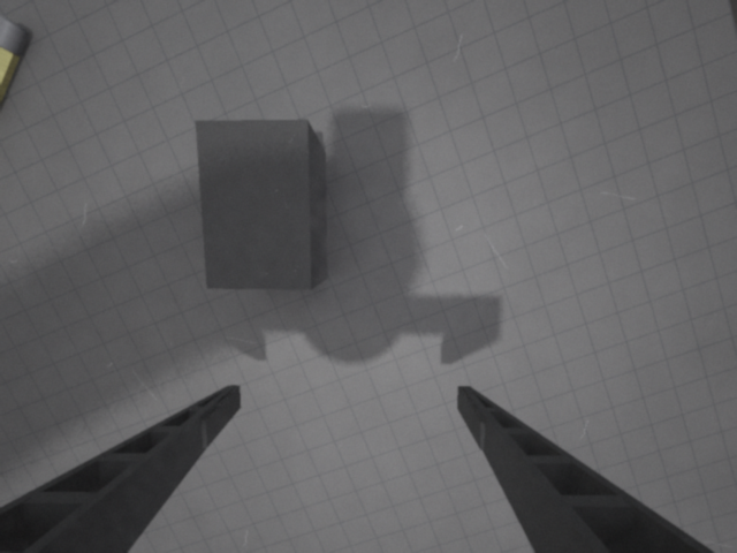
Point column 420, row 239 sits fifteen centimetres from the camera.
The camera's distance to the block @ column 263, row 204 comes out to eleven centimetres.
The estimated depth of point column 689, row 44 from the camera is thirteen centimetres.
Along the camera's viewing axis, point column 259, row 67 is fourteen centimetres out.
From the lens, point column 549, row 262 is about fifteen centimetres away.
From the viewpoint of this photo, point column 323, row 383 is sixteen centimetres away.
